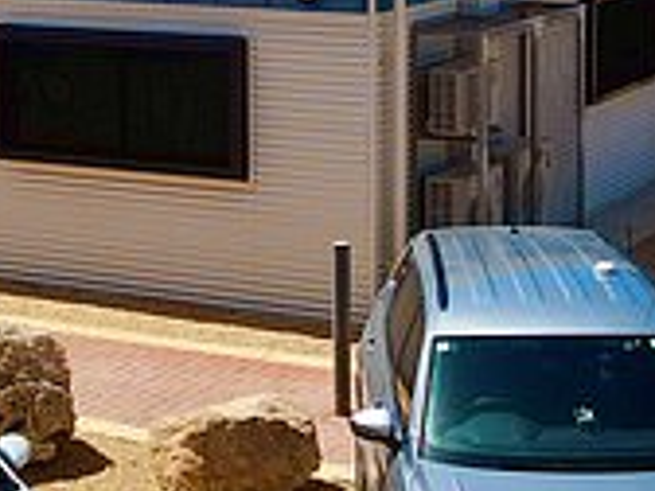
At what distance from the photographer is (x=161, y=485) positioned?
13.5 m

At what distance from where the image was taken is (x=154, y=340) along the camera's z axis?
1755 cm

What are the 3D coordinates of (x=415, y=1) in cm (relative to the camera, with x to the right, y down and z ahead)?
(66, -182, 1831)

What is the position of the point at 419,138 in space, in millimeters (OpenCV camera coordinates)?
(686, -801, 18235)

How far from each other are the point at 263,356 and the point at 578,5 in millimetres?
5826

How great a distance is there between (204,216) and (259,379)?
94.5 inches

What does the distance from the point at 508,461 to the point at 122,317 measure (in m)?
8.08

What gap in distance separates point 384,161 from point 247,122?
105cm

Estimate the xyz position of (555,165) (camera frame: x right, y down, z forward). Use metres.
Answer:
(1.96, -0.69, 20.93)

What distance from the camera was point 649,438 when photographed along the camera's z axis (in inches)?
422

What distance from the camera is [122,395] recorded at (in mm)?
15961

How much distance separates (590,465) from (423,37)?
828cm

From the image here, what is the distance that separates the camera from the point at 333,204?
58.8 feet

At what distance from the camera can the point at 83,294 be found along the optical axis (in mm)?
18959

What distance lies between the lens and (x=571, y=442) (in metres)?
10.7

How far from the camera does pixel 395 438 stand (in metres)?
10.9

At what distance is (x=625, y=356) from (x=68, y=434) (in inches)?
171

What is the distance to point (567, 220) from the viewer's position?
2147cm
